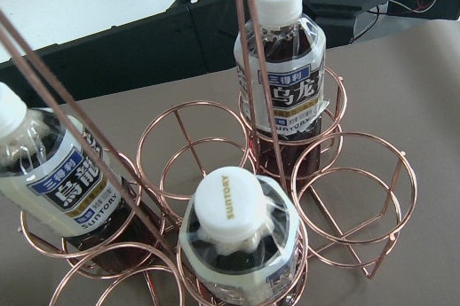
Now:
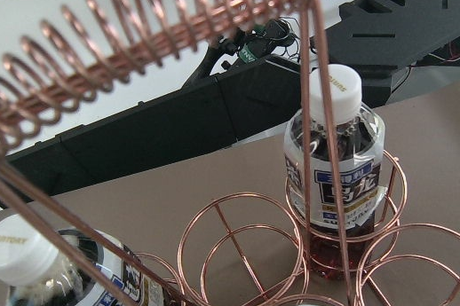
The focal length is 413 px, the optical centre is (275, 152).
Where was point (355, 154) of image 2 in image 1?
[294, 57]
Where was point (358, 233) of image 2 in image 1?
[298, 138]
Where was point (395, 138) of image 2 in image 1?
[352, 75]
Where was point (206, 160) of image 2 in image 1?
[175, 85]
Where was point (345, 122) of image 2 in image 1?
[284, 26]
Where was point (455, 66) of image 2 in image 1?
[422, 18]
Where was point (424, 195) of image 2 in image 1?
[372, 126]
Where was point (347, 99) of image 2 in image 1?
[286, 2]
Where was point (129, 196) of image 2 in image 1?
[99, 114]
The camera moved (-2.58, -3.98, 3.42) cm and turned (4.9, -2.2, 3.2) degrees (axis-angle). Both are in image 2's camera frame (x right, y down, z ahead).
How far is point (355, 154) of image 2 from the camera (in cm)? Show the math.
Match in image 1: (294, 57)
Lens distortion: small
Corrected for the turn = (294, 57) rotated by (-4.9, 2.2, -3.2) degrees = (305, 92)
Disparity in y = 92 - 154 = -62 px
Pixels from centre = 92 - 152 = -60 px
Depth = (focal length * move down - pixels from centre * move ahead) / disparity = (413 * (-3.98) - (-60) * 3.42) / (-62) = (-1643.74 - (-205.2)) / (-62) = -1438.54 / (-62) = 23.2 cm
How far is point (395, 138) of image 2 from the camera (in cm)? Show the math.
Match in image 1: (352, 75)
Lens distortion: small
Corrected for the turn = (352, 75) rotated by (-4.9, 2.2, -3.2) degrees = (364, 106)
Disparity in y = 106 - 138 = -32 px
Pixels from centre = 106 - 152 = -46 px
Depth = (focal length * move down - pixels from centre * move ahead) / disparity = (413 * (-3.98) - (-46) * 3.42) / (-32) = (-1643.74 - (-157.32)) / (-32) = -1486.42 / (-32) = 46.5 cm
